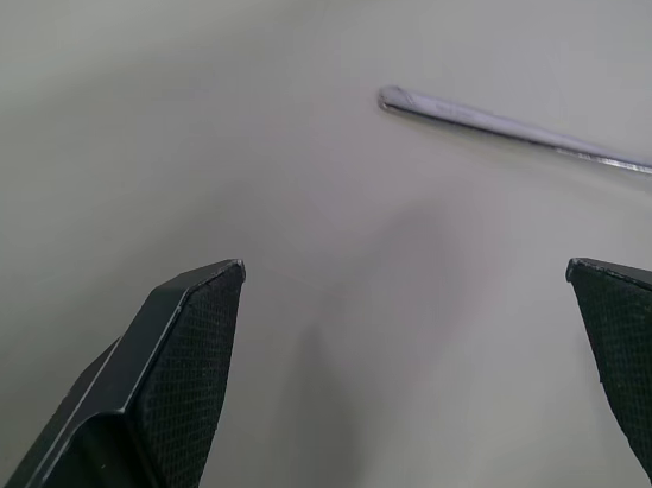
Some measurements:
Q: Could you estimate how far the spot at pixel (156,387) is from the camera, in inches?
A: 2.4 inches
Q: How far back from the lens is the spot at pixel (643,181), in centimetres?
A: 17.4 centimetres
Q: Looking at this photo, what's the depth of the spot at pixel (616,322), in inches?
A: 3.3 inches
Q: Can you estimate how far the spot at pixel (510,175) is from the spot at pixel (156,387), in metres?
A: 0.146 metres
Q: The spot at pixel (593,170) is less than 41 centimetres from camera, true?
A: Yes
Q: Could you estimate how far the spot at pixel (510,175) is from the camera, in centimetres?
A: 16.9 centimetres
